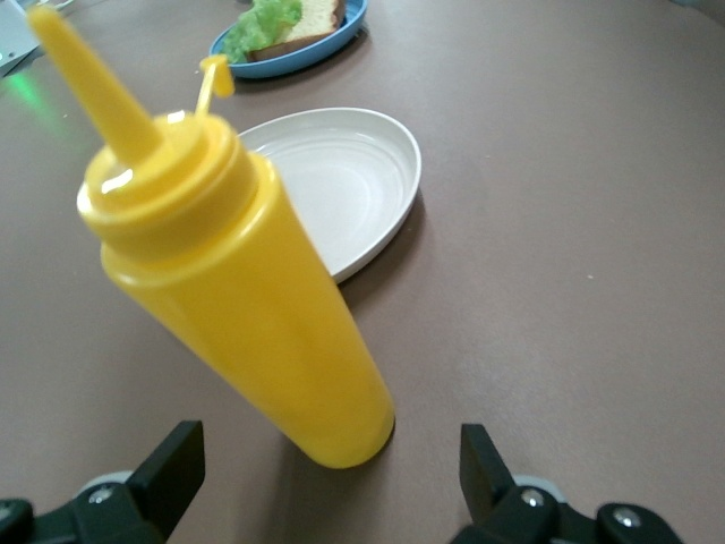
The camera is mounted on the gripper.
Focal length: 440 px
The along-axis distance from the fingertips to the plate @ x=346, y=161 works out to 185 mm.
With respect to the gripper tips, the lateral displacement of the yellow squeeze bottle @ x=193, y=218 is 25 mm left.
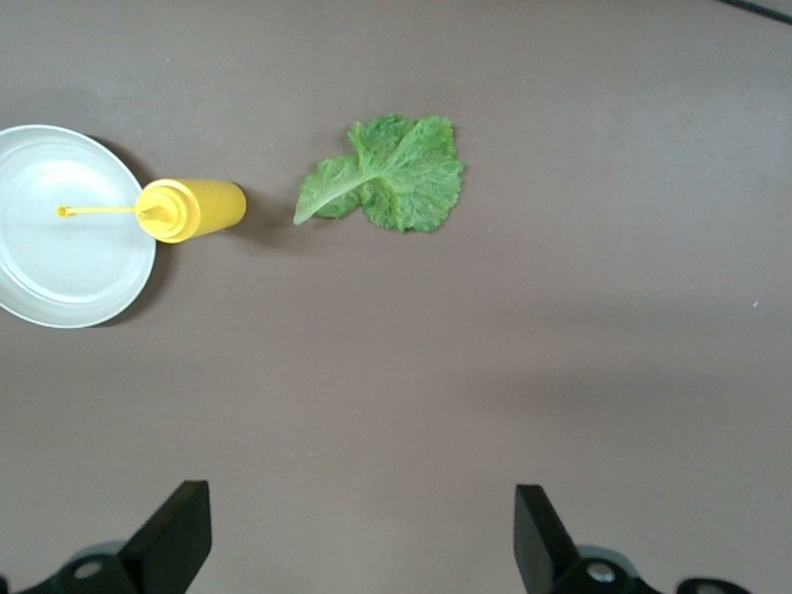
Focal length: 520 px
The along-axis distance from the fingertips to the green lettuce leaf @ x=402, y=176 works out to 354 mm.
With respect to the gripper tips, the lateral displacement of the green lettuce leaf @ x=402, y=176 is 15 mm right.
